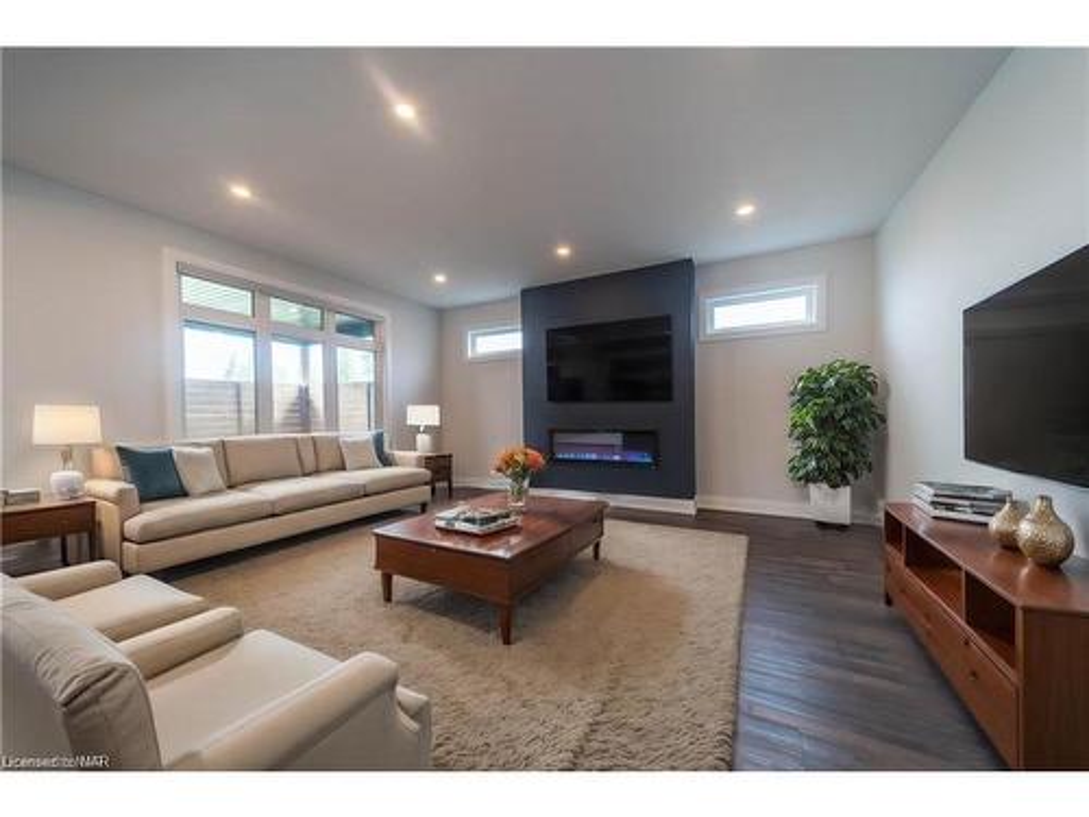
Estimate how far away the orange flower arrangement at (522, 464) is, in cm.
274.9
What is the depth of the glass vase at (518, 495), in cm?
281.1
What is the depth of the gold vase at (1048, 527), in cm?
139.4
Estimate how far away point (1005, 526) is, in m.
1.602
